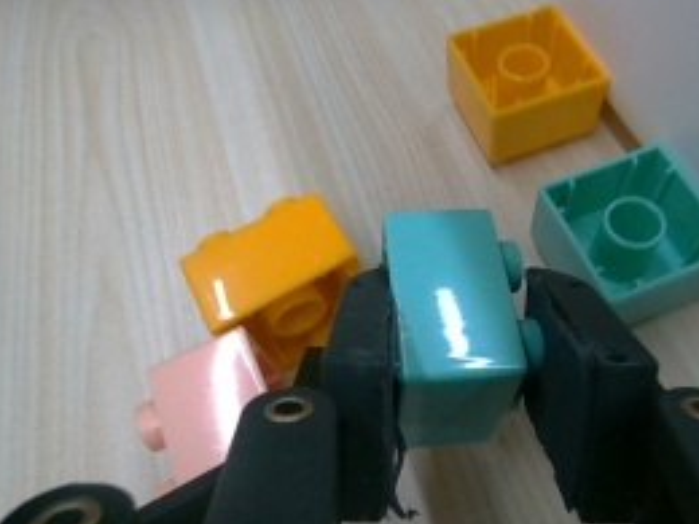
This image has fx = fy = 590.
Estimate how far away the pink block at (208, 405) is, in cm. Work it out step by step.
True size ~ 2.0 cm
Endpoints: (159, 430), (263, 378)
Size in pixels = sqrt((263 - 159)**2 + (430 - 378)**2) = 116 px
Distance = focal length * true size / size in pixels = 590 * 2.0 / 116 = 10.2 cm
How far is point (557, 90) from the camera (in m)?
0.155
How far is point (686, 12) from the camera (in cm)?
11.3
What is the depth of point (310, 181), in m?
0.164
